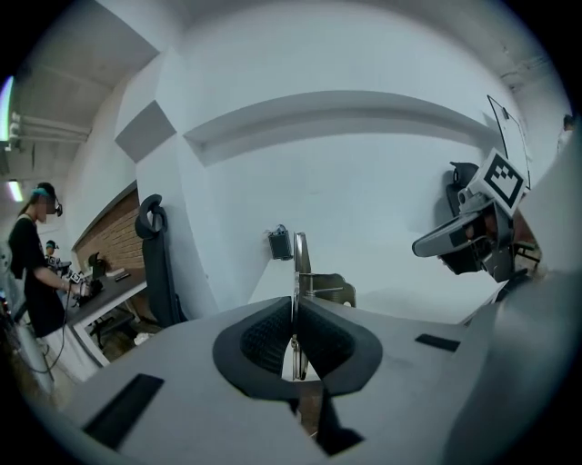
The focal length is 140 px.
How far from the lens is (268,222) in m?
0.748

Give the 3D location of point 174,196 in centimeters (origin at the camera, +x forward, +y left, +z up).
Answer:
(55.0, 58.1, 17.4)

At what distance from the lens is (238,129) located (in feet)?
2.142

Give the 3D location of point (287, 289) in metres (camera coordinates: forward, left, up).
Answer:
(0.415, 0.011, -0.184)

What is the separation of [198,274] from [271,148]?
77.4cm

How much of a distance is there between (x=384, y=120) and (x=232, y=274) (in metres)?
1.354

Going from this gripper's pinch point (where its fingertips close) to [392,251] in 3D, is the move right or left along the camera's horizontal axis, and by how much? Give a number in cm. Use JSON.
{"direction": "right", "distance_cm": 42.7}

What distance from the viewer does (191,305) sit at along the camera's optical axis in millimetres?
667

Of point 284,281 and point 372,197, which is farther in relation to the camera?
point 372,197

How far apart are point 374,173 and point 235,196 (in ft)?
2.603

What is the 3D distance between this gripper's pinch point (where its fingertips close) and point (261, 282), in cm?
40.9

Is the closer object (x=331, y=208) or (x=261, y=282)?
(x=261, y=282)

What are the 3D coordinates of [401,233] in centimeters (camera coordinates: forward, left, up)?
(69.6, -66.1, -1.4)

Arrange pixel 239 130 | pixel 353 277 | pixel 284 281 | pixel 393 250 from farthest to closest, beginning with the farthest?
pixel 239 130, pixel 393 250, pixel 284 281, pixel 353 277

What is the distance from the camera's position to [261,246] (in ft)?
2.545

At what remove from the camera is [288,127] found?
0.646m

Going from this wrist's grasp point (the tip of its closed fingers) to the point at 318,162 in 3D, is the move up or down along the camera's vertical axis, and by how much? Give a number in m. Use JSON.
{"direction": "up", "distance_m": 0.423}

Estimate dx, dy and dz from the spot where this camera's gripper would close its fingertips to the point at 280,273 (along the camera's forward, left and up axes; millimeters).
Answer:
(417, 51, -115)

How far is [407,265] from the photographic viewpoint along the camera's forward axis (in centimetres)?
37.5

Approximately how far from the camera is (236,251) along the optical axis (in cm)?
79.0

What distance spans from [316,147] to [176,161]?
2.367 feet

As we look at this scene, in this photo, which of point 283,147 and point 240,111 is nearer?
point 240,111

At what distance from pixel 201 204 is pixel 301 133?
0.660 metres

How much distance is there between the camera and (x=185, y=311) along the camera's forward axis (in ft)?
2.236

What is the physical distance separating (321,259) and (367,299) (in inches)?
11.90

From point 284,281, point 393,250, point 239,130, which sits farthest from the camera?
point 239,130

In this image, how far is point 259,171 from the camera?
699 millimetres
